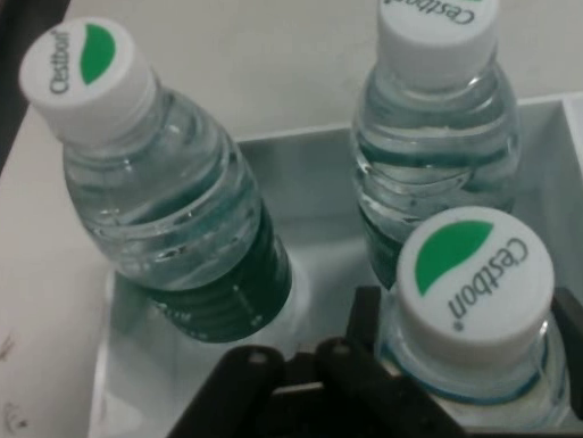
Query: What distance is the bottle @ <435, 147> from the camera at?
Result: Approximately 21.1 cm.
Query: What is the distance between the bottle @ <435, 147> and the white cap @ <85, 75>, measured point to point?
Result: Estimated: 10.1 cm.
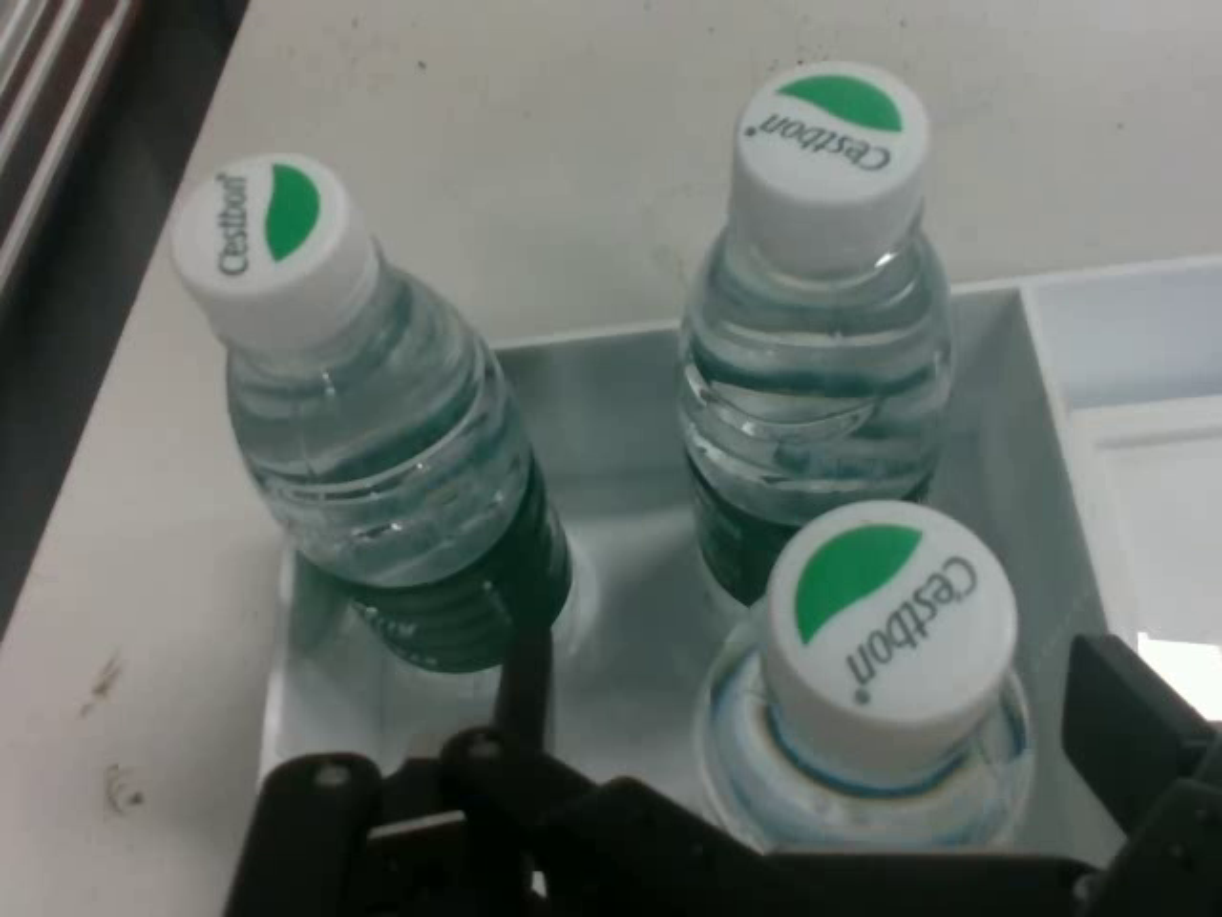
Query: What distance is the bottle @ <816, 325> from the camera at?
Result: Approximately 21.4 cm.
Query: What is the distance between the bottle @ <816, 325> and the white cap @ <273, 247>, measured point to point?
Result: Estimated: 9.7 cm.
